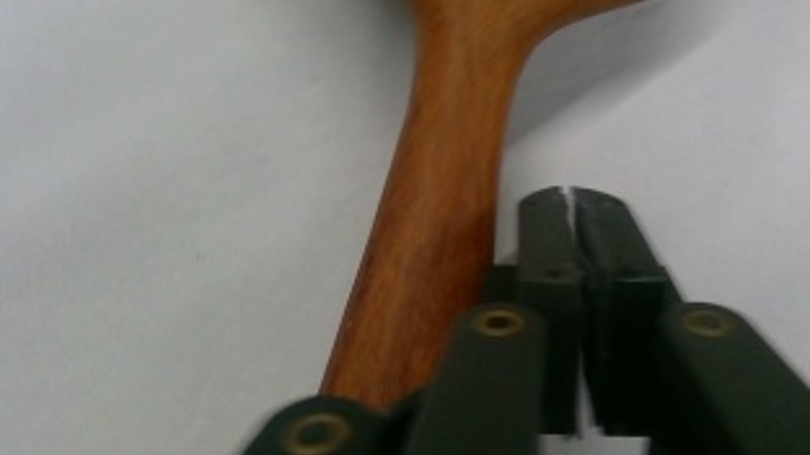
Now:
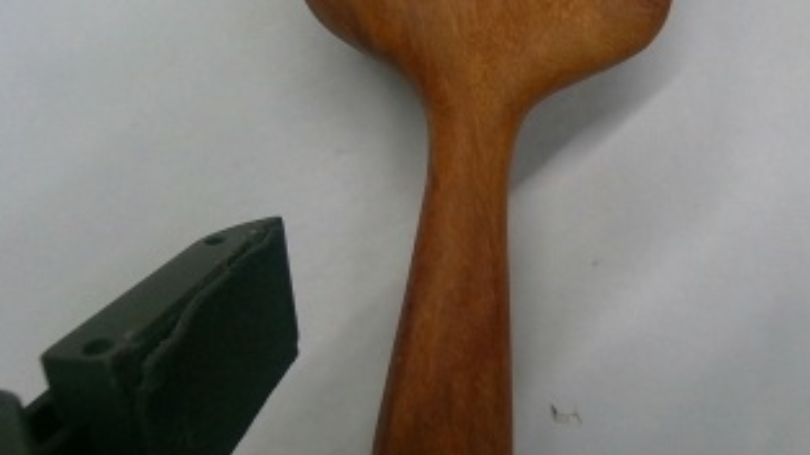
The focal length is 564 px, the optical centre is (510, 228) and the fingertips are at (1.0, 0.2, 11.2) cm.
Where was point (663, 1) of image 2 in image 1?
out of view
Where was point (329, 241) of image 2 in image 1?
[291, 183]
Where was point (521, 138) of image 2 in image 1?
[528, 72]
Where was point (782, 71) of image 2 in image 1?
out of view
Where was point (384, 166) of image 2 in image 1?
[364, 102]
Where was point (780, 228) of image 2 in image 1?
out of view
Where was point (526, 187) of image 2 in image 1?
[528, 141]
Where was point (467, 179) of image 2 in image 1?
[456, 110]
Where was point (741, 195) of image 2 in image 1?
[781, 175]
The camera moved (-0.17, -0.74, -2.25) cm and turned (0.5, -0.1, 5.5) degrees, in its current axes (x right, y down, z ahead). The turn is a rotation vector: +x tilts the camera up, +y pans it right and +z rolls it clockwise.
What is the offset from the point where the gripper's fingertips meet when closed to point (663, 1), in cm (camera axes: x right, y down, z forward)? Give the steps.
In image 1: out of view, so can't triangulate
Estimated depth ≈ 10.2 cm
Right of the camera = (x − centre x) × depth ÷ focal length = (663 − 510) × 10.2 ÷ 564 = 2.8 cm
Down from the camera = (y − centre y) × depth ÷ focal length = (1 − 228) × 10.2 ÷ 564 = -4.1 cm
From the fingertips = (right, down, depth) − fingertips = (2.8, -4.1, 10.2) − (1.0, 0.2, 11.2) = (1.8, -4.3, -1.0) cm
Would the fingertips close on that exact spot? no
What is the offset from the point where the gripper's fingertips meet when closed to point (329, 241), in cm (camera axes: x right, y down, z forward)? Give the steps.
In image 1: (291, 183)
Lens distortion: small
Corrected for the turn = (291, 183) rotated by (-0.5, 0.1, -5.5) degrees = (289, 209)
Disparity in x = 289 − 329 = -40 px
Pixels from centre = 289 − 510 = -221 px
Depth = (focal length × move right − pixels from centre × move ahead) ÷ disparity = (564 × (-0.17) − (-221) × (-2.25)) ÷ (-40) = (-95.88 − 497.25) ÷ (-40) = -593.13 ÷ (-40) = 14.8 cm
Right of the camera = (x − centre x) × depth ÷ focal length = (329 − 510) × 14.8 ÷ 564 = -4.7 cm
Down from the camera = (y − centre y) × depth ÷ focal length = (241 − 228) × 14.8 ÷ 564 = 0.3 cm
From the fingertips = (right, down, depth) − fingertips = (-4.7, 0.3, 14.8) − (1.0, 0.2, 11.2) = (-5.7, 0.1, 3.6) cm
Would the fingertips close on that exact spot? no
